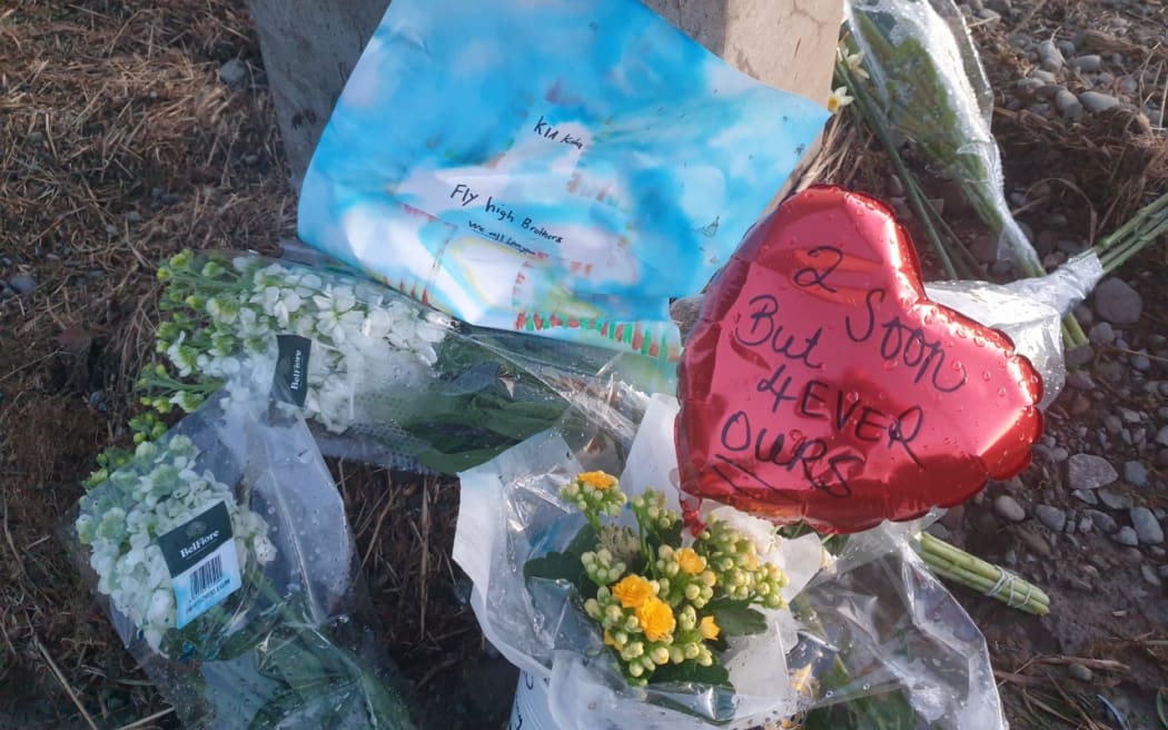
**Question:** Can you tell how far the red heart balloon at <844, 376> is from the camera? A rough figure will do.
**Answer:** Roughly 62cm

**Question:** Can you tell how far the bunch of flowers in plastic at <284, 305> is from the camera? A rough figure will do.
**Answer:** Roughly 86cm

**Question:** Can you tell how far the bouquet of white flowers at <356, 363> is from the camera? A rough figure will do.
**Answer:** Roughly 88cm

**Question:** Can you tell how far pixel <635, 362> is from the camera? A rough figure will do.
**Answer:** Roughly 93cm

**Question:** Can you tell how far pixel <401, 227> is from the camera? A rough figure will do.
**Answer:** Roughly 95cm

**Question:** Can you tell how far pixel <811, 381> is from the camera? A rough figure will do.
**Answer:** Roughly 63cm

